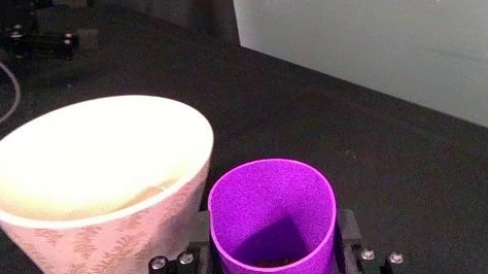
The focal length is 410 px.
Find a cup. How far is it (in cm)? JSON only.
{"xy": [272, 226], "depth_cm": 17.9}
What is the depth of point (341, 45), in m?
0.840
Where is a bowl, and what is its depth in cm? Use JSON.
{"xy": [93, 252], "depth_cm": 19.4}
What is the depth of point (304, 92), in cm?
46.1
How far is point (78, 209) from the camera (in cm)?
28.3
